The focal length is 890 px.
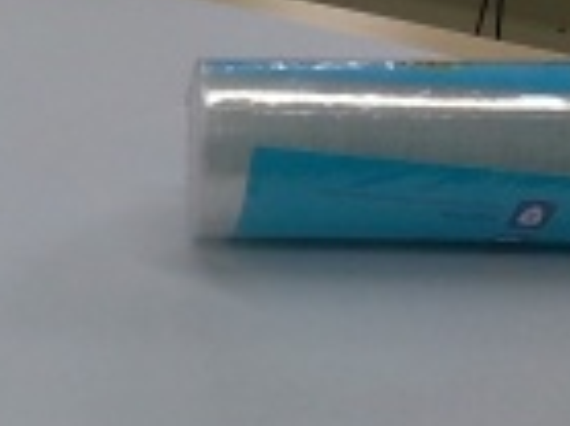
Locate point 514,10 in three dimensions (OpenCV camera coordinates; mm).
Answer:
(342, -316, 1535)

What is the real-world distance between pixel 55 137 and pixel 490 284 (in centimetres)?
17.8

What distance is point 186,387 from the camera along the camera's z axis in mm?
240

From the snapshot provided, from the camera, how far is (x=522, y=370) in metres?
0.264

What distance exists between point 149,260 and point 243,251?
3.2 cm

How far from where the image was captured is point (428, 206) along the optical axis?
295 mm

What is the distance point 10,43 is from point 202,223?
0.731ft

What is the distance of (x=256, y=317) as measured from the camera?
271 mm

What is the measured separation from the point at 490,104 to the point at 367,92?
3.6 cm

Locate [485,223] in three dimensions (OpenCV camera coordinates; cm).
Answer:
(6.0, 0.4, 30.2)

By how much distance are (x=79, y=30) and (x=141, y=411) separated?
30.2 cm

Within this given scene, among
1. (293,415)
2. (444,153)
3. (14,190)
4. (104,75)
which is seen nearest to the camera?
(293,415)

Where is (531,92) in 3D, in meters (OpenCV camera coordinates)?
(0.071, -0.036, 0.296)

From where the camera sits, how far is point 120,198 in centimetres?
32.5

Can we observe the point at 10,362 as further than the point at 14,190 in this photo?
No

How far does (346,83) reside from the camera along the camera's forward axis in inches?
11.31

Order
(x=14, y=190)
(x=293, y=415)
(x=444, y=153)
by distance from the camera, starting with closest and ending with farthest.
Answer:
(x=293, y=415) < (x=444, y=153) < (x=14, y=190)

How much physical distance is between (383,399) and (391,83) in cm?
9.9

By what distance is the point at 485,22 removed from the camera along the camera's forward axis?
1.558 meters

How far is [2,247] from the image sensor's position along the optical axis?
28.9 cm

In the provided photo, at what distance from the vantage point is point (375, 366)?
0.258 metres

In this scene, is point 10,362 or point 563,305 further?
point 563,305

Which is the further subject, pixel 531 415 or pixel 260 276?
pixel 260 276
